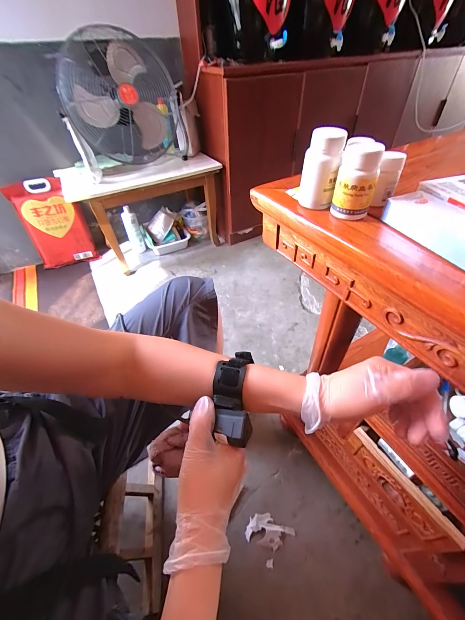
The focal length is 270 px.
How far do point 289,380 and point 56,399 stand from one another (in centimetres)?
36.9

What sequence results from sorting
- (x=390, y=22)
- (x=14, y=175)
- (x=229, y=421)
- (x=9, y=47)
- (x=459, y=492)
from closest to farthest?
(x=229, y=421), (x=459, y=492), (x=9, y=47), (x=14, y=175), (x=390, y=22)

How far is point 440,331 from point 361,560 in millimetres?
708

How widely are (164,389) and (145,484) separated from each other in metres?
0.575

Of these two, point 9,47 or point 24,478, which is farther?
point 9,47

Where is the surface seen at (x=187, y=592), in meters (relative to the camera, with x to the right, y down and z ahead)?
(-0.036, 0.227, 0.218)

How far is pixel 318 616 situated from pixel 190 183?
153.4 cm

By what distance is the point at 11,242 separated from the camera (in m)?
1.472

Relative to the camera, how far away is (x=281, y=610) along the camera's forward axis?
59.6 centimetres

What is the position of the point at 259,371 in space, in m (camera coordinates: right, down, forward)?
(0.032, 0.073, 0.319)

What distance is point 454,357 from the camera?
0.255 metres

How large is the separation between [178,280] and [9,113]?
4.289ft

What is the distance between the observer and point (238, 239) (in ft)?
5.447

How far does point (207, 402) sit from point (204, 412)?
1.5 centimetres

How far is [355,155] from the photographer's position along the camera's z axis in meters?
0.278

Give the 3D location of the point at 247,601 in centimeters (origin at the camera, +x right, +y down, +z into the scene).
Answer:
(3.3, 65.5, 60.9)

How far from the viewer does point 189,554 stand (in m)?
0.228

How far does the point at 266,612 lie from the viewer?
0.596 meters

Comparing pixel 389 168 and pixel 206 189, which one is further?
pixel 206 189

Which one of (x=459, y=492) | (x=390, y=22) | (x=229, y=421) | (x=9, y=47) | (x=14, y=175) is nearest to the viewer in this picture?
(x=229, y=421)

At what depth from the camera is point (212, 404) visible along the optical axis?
0.305m

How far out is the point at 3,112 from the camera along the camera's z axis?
1.156 meters

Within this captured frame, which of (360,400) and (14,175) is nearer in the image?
(360,400)
